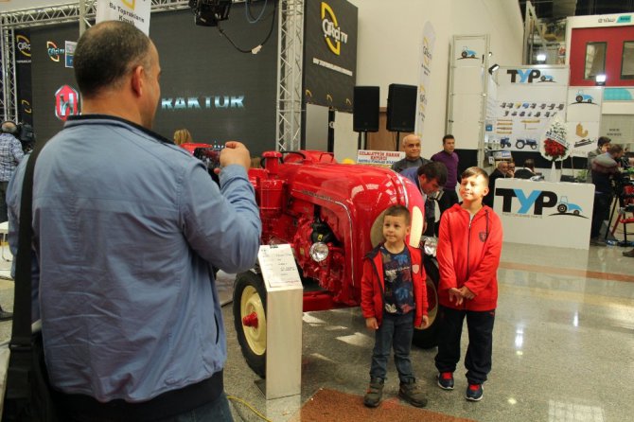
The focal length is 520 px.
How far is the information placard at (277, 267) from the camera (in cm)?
296.3
